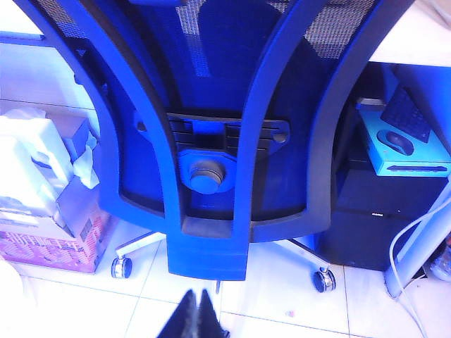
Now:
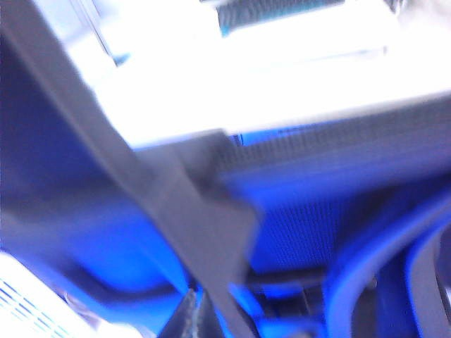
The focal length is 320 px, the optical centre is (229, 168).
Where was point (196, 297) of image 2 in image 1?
on the gripper
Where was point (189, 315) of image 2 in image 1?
on the gripper
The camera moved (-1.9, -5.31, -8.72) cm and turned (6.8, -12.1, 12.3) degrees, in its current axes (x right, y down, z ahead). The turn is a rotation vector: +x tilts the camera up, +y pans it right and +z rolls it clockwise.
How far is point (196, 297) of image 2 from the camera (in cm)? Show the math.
Match in image 1: it moves with the camera, so can't triangulate
Estimated depth ≈ 9.4 cm
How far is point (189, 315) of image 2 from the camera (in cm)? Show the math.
Match in image 1: it moves with the camera, so can't triangulate
Estimated depth ≈ 8.2 cm
